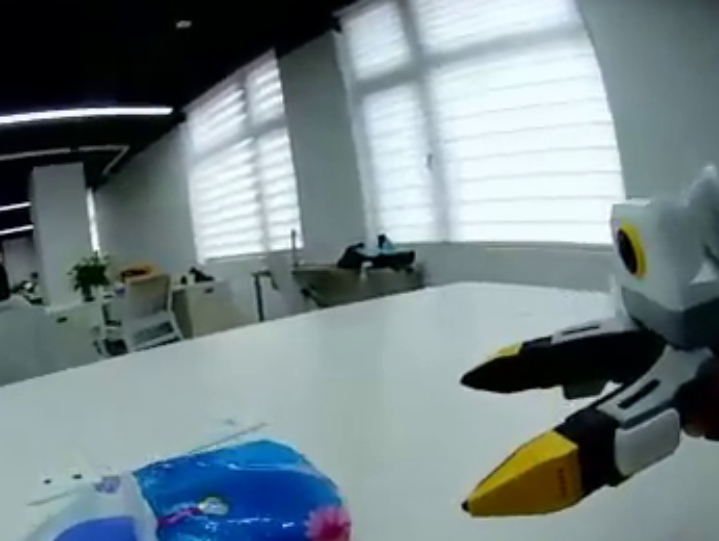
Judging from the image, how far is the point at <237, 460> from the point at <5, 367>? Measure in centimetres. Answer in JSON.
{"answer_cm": 130.7}
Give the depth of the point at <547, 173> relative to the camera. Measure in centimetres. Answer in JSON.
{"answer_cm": 215.9}
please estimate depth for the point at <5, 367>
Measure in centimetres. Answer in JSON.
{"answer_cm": 104.4}
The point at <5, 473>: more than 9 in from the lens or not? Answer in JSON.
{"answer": true}
